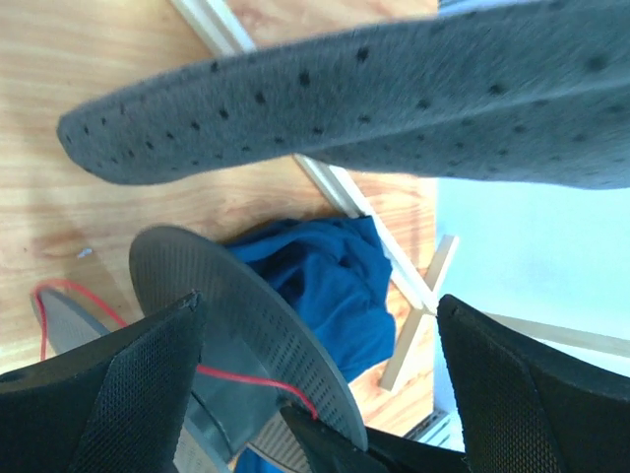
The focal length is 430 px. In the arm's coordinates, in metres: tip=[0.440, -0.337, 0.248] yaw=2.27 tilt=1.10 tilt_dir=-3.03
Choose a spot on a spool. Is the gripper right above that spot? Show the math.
Spool: pixel (236, 301)
Spot straight below the gripper: (86, 253)
Offset right in the picture: about 0.023 m
Offset up in the picture: about -0.016 m
Picture right, in the arm's axes = (cos(yaw), sin(yaw)) = (cos(2.27), sin(2.27)) = (-0.644, 0.765)
Picture up, in the arm's axes = (-sin(yaw), cos(yaw)) = (-0.765, -0.644)
Move = offset right * picture right + offset up * picture up = 0.023 * (-0.644, 0.765) + (-0.016) * (-0.765, -0.644) = (-0.003, 0.028) m
Goal = tip + move = (0.440, -0.337) + (-0.003, 0.028) = (0.437, -0.309) m
Distance to move = sqrt((-0.003)^2 + 0.028^2) = 0.028 m
Lined up (within 0.02 m)? 0.028 >= 0.02, so no
